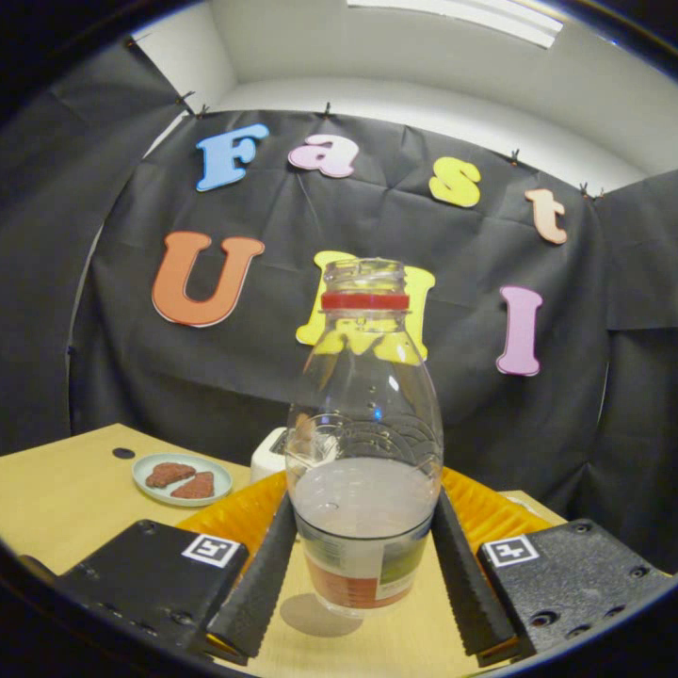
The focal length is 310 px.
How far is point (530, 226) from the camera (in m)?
0.91
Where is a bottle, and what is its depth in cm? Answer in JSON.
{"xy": [366, 431], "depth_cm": 9.5}
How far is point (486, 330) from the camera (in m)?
0.83
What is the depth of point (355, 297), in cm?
9.8
